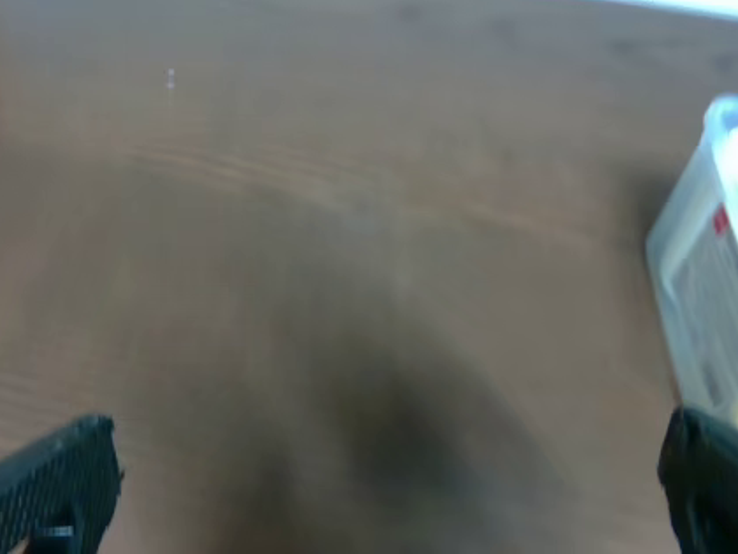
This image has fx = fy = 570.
Query: How far are the gripper fingertips from the white label? (Unit: metres) Reply in plain English.
Result: The white label is located 0.200 metres from the end effector's fingertips.
